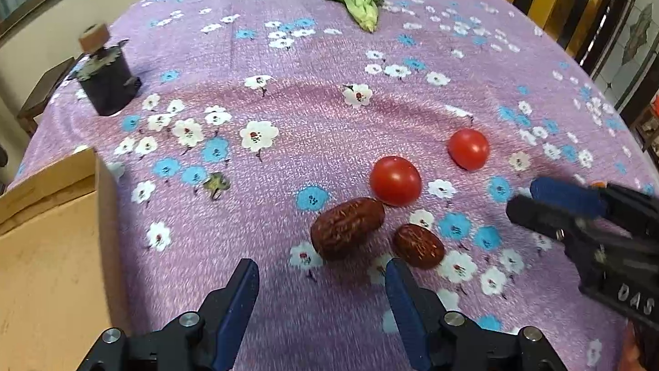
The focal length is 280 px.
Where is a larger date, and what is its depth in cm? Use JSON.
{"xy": [347, 227], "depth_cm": 14.5}
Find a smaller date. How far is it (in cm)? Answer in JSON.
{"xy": [418, 246], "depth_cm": 14.8}
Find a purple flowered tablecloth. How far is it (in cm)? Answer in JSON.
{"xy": [317, 111], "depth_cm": 21.3}
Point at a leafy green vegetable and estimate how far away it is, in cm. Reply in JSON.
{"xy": [354, 1], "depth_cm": 31.8}
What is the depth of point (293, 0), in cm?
35.4
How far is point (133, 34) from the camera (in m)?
0.32
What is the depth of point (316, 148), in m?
0.20
